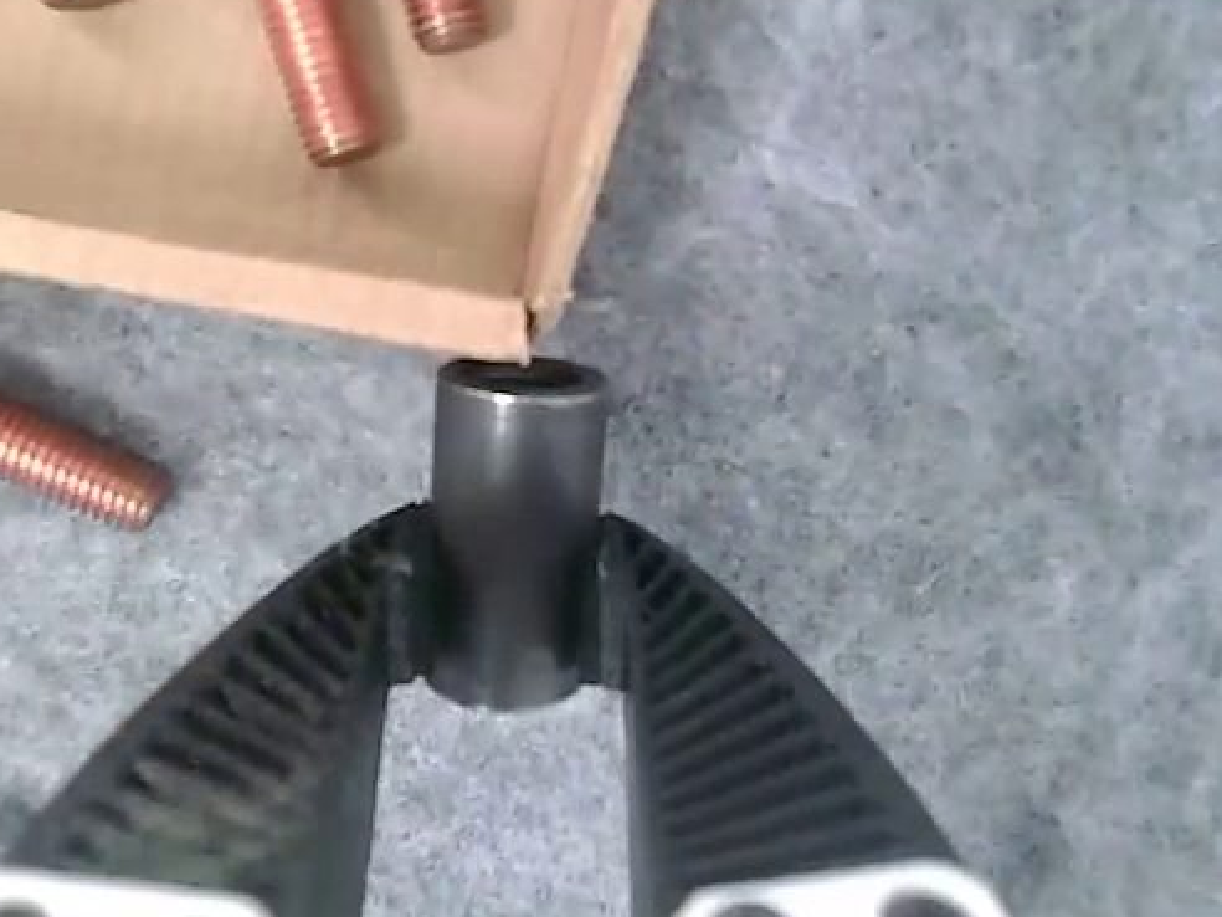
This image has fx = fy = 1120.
object length the short grey cylinder at <520, 431>: 0.04 m.
the short grey cylinder at <520, 431> depth from viewpoint: 0.11 m.
